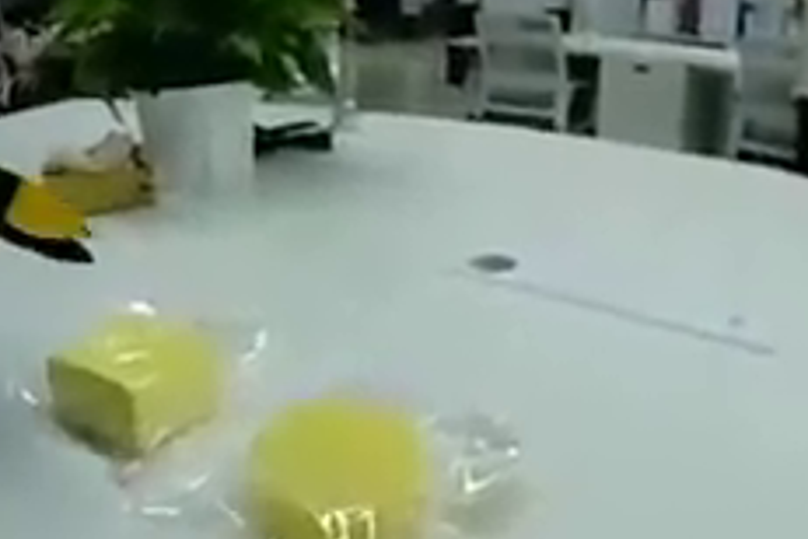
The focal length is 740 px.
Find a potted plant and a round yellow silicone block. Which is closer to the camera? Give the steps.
Potted plant: pixel (218, 19), depth ≈ 76.6 cm
Round yellow silicone block: pixel (341, 467), depth ≈ 31.1 cm
Compare the depths: 31.1 < 76.6
Closer: round yellow silicone block
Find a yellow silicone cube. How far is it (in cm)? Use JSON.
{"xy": [138, 379], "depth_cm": 37.4}
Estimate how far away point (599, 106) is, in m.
3.076
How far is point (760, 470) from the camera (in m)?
0.352
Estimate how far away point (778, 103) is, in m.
2.705
